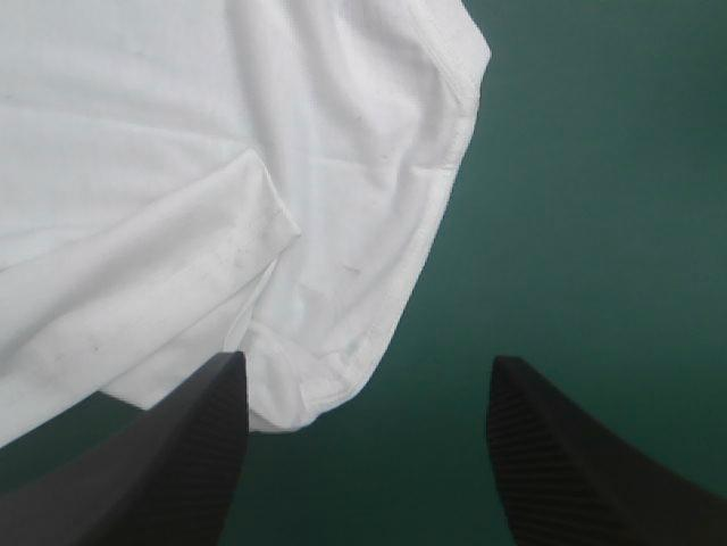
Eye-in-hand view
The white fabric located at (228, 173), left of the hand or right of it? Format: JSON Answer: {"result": "left"}
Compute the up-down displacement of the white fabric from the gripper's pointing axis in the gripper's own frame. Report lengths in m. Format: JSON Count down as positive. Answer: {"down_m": -0.016}
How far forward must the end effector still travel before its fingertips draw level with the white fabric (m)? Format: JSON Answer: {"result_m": 0.138}
